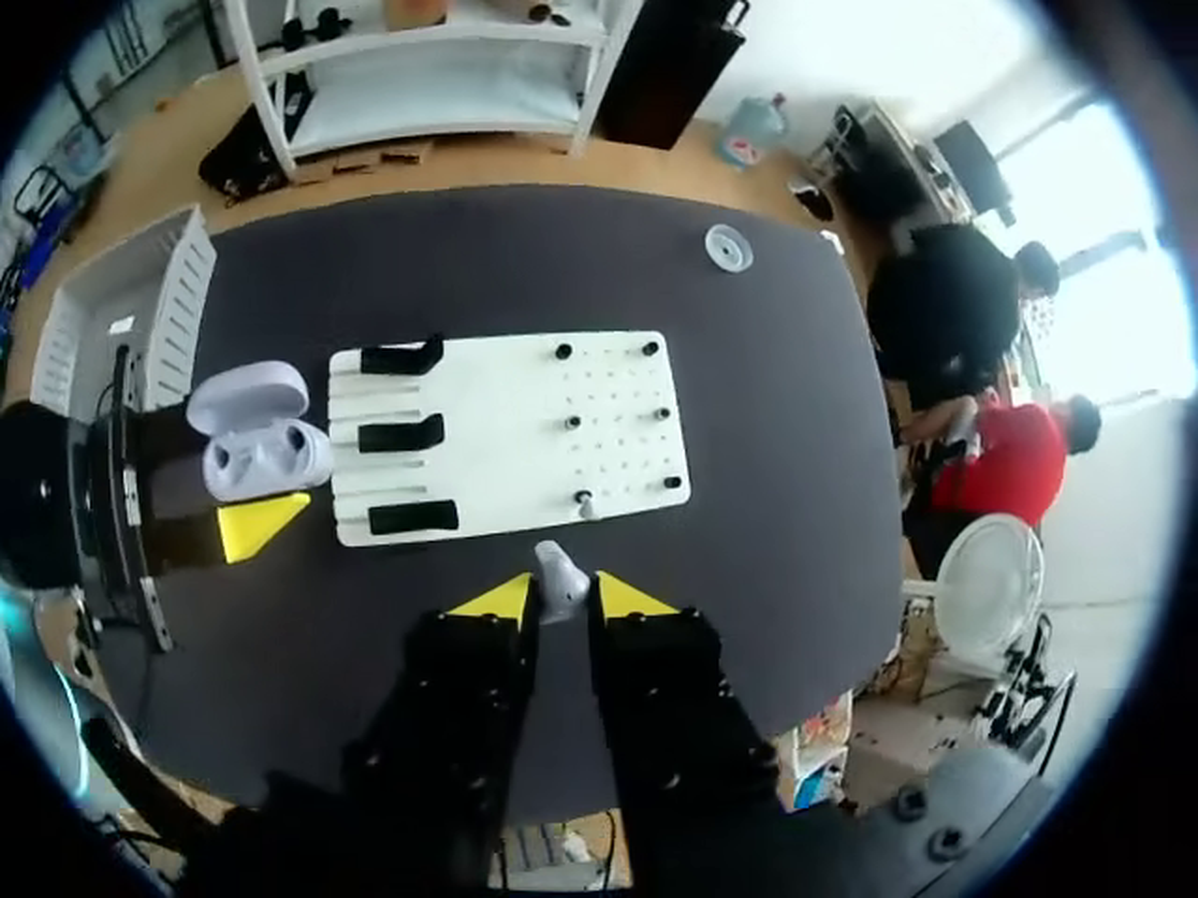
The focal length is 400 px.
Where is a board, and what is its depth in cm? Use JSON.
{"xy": [508, 436], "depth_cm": 30.9}
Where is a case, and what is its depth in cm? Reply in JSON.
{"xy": [264, 459], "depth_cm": 10.1}
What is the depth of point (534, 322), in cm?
33.5
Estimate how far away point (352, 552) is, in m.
0.269
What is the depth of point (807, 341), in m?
0.420
